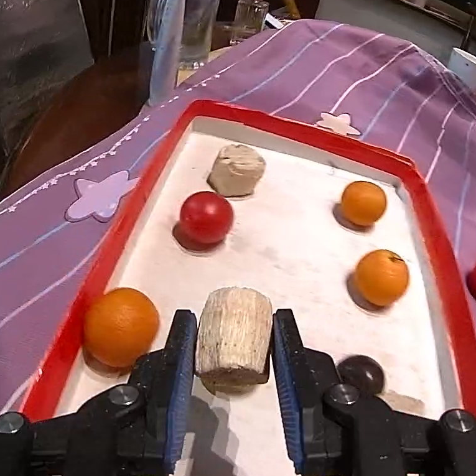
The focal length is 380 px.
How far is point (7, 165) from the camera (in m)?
0.302
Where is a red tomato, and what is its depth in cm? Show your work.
Position in the image: (206, 213)
Opposite edges: (181, 205), (230, 229)
Size in pixels = √((230 − 181)² + (229 − 205)²) = 55 px
Physical size ≈ 3.1 cm
Depth = focal length × physical size ÷ size in pixels = 380 × 3.1 ÷ 55 = 21.4 cm
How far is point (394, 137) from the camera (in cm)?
39.6
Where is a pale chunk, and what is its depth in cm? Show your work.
Position in the image: (234, 328)
Opposite edges: (198, 333), (269, 338)
Size in pixels = √((269 − 198)² + (338 − 333)²) = 71 px
Physical size ≈ 2.1 cm
Depth = focal length × physical size ÷ size in pixels = 380 × 2.1 ÷ 71 = 11.2 cm
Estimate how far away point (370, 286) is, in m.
0.210
